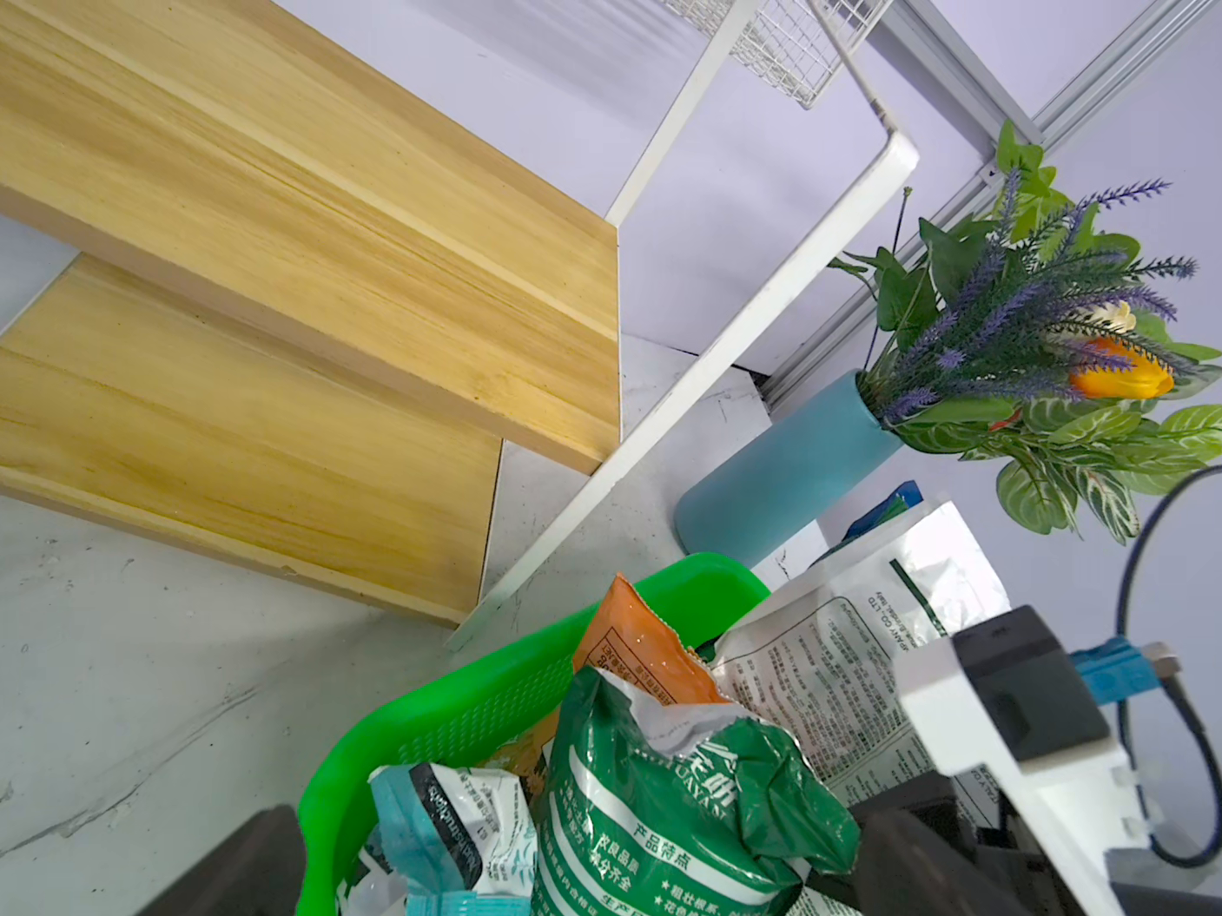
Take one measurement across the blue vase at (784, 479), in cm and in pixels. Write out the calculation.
Real span ~ 8.5 cm
Edges: (753, 439), (815, 518)
Span in pixels = sqrt((815 - 753)**2 + (518 - 439)**2) = 100 px
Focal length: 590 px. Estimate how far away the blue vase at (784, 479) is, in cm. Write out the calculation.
Depth = focal length * real span / span in pixels = 590 * 8.5 / 100 = 50.1 cm
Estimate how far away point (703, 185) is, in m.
0.594
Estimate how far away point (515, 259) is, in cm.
30.3
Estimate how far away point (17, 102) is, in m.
0.193
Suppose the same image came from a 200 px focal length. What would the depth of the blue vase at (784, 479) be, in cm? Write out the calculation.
Depth = focal length * real span / span in pixels = 200 * 8.5 / 100 = 17.0 cm
